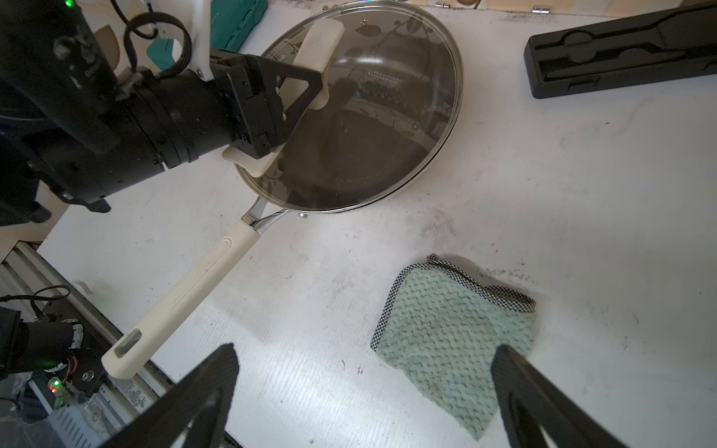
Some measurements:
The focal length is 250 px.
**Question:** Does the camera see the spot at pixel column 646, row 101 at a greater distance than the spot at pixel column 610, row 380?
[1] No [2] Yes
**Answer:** [2] Yes

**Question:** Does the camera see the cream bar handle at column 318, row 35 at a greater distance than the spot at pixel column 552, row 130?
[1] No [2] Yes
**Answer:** [1] No

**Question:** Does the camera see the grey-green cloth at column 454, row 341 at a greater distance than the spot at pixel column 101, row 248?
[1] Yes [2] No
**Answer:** [2] No

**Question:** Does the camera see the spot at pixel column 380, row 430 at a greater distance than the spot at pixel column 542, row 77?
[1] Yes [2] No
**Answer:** [2] No

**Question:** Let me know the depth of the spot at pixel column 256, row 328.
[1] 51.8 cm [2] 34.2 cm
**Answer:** [2] 34.2 cm

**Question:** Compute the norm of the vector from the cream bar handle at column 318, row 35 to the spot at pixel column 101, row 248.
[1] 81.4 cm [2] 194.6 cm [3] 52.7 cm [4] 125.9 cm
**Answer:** [3] 52.7 cm

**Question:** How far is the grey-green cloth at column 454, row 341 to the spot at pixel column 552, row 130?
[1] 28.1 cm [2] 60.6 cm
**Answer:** [1] 28.1 cm

